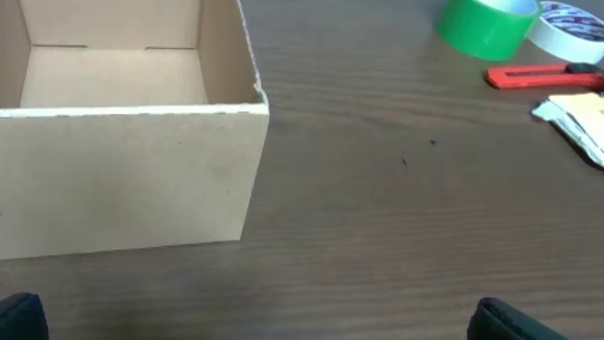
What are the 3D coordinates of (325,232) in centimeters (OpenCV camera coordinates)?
(1.3, 3.7, 28.2)

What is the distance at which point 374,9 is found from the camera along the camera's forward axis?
49.9 cm

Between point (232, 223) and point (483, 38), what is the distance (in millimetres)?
339

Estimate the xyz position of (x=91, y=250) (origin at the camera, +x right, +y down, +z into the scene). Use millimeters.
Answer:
(-112, 43, 233)

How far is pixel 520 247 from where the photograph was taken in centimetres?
31.3

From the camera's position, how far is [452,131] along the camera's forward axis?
14.98 inches

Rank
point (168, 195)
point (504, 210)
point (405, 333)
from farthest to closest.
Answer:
1. point (504, 210)
2. point (405, 333)
3. point (168, 195)

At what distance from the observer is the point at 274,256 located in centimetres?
26.1

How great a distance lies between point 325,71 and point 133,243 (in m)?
0.231

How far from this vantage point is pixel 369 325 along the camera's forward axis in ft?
0.812

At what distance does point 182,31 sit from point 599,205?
13.47 inches

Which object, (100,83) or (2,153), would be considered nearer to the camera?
(2,153)

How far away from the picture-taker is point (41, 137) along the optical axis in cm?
16.9

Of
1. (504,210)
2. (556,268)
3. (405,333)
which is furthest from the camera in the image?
(504,210)

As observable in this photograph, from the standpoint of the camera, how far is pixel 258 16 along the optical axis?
437 mm

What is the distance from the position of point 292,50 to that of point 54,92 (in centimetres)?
20.3

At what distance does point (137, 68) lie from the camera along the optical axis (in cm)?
34.1

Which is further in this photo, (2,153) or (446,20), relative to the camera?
(446,20)

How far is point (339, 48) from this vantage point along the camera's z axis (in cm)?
42.9

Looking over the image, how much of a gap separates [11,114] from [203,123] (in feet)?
0.236

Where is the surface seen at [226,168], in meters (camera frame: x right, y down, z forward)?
(-0.035, -0.001, 0.211)

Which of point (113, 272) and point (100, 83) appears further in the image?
point (100, 83)

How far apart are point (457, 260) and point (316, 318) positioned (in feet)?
0.337
